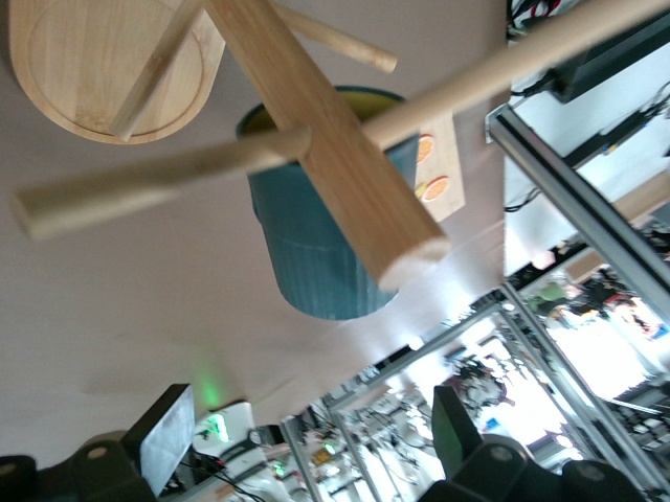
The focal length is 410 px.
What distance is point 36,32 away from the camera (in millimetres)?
263

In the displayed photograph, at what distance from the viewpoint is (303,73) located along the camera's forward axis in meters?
0.138

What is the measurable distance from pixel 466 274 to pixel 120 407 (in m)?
1.034

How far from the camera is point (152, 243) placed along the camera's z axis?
0.490 m

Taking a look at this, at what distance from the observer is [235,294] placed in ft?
2.277

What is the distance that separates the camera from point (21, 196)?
7.8cm

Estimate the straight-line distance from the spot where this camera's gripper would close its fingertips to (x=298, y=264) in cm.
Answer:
6.2

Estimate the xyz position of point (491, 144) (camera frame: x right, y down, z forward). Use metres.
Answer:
(0.264, -0.191, 0.698)

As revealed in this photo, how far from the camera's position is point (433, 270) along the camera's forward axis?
1.125 metres

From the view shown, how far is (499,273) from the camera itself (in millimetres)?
1561

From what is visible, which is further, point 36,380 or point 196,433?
point 196,433

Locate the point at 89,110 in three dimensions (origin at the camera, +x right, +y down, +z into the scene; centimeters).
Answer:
(-19.6, -11.5, 31.8)

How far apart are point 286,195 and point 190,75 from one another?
24.4 cm

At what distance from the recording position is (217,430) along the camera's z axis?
3.831 ft

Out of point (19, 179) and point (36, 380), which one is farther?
point (36, 380)

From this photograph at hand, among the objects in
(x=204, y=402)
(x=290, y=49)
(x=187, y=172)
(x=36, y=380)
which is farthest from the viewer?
(x=204, y=402)

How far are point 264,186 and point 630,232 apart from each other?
0.532 metres

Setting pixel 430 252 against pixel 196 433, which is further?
pixel 196 433

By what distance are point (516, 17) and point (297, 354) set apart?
3.050ft

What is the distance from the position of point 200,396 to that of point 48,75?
0.912m

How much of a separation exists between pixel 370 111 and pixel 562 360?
1.647 m

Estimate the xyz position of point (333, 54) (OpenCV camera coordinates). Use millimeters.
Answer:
(-5, -198, 398)

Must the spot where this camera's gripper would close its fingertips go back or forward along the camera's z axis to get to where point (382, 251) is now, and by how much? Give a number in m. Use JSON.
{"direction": "back", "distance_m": 0.057}

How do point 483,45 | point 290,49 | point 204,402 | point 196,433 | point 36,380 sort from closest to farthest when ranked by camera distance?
point 290,49
point 483,45
point 36,380
point 204,402
point 196,433

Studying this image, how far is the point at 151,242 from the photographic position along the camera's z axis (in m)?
0.489

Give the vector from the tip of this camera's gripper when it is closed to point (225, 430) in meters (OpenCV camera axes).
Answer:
(-0.322, 0.455, 1.026)

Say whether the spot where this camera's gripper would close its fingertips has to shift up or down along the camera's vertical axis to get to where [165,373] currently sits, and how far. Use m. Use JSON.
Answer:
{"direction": "down", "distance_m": 0.179}
